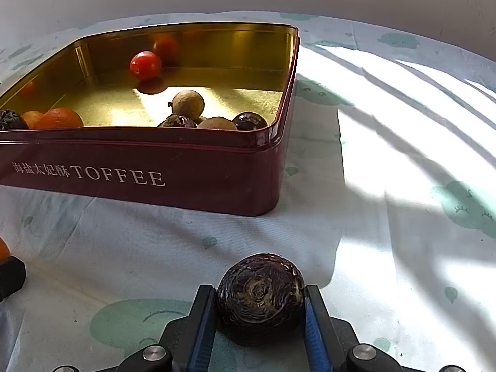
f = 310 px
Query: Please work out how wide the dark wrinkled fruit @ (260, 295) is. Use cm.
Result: Somewhere near 3.1 cm.
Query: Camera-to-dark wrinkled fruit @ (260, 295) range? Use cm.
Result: 10.8 cm.
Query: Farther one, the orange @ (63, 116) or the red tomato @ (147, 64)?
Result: The red tomato is further away.
